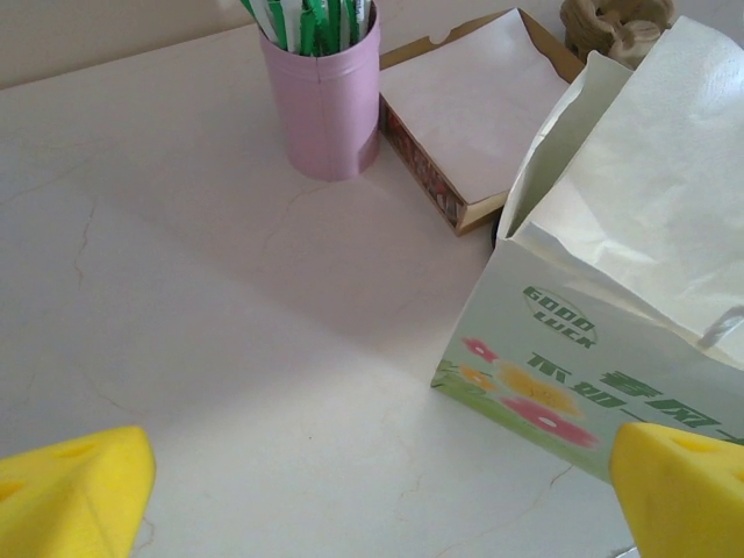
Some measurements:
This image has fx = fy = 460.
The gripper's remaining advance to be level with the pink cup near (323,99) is 13.9 inches.
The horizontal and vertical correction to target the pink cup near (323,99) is 1.8 inches to the left and 1.6 inches up.
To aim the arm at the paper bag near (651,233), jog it 4.1 inches to the right and 0.5 inches up.
